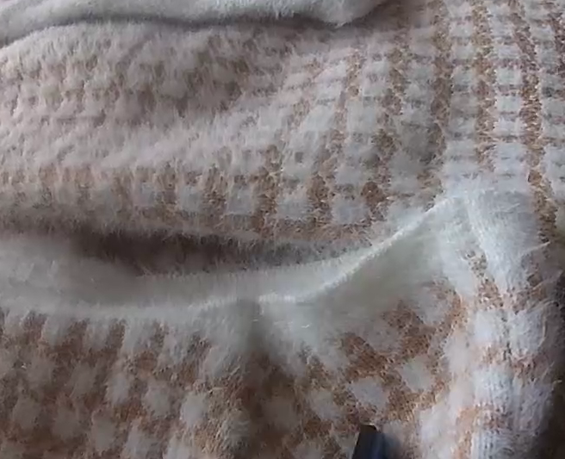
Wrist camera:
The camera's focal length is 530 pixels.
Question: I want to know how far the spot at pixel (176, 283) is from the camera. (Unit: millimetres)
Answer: 139 mm.

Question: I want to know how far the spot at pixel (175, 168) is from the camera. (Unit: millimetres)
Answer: 140 mm.

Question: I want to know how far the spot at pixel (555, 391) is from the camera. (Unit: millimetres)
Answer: 89 mm.

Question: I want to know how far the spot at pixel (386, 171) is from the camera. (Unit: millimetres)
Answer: 128 mm.

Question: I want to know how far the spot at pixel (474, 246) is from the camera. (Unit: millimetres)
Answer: 103 mm.

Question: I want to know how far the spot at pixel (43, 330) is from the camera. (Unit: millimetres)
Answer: 132 mm.

